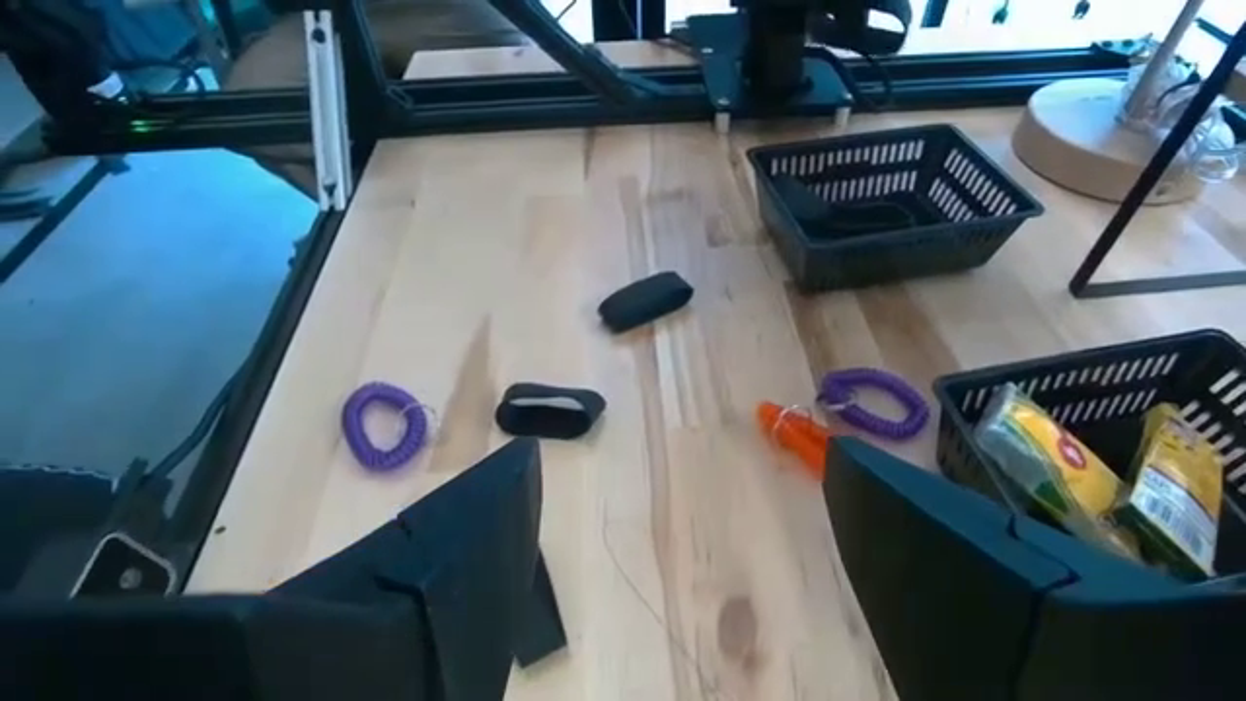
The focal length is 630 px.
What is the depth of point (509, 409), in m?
0.338
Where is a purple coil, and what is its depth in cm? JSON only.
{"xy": [382, 460], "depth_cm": 32.4}
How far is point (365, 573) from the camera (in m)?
0.061
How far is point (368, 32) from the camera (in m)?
0.515
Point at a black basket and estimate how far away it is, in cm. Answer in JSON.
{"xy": [916, 174], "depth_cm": 46.5}
